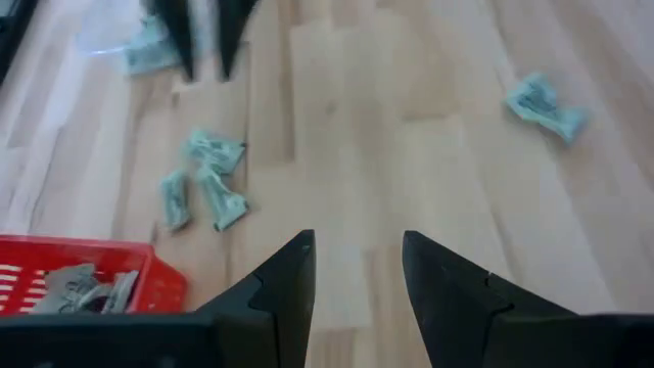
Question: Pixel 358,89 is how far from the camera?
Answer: Approximately 28.1 centimetres

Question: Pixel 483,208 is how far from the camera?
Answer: Approximately 21.6 centimetres

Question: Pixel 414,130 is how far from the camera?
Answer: Approximately 25.1 centimetres

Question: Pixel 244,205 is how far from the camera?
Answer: Approximately 25.7 centimetres

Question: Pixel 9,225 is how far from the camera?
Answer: Approximately 32.2 centimetres

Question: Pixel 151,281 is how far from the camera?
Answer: Approximately 20.1 centimetres

